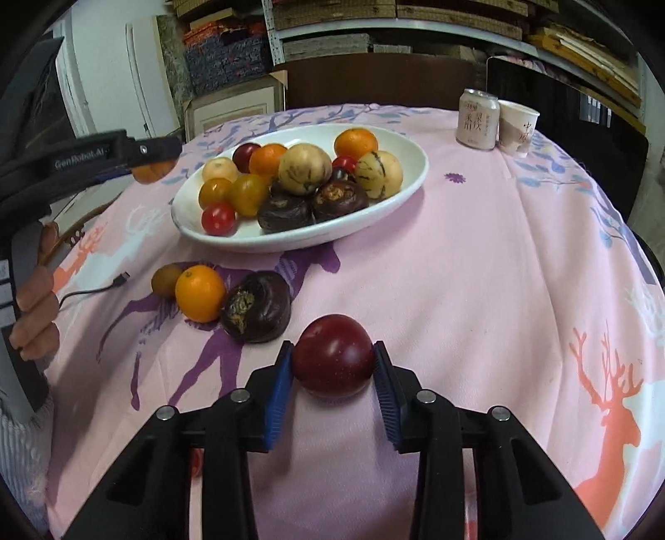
Compared with the dark red plum, the paper cup is, in distance from the camera, farther.
For the paper cup to get to the dark red plum, it must be dragged across the image to the left.
Against the dark red plum, in depth from the camera, the small brownish fruit at pixel (166, 281) is farther.
The answer for where the paper cup is vertically in the image relative to the dark purple fruit at pixel (256, 308) is up.
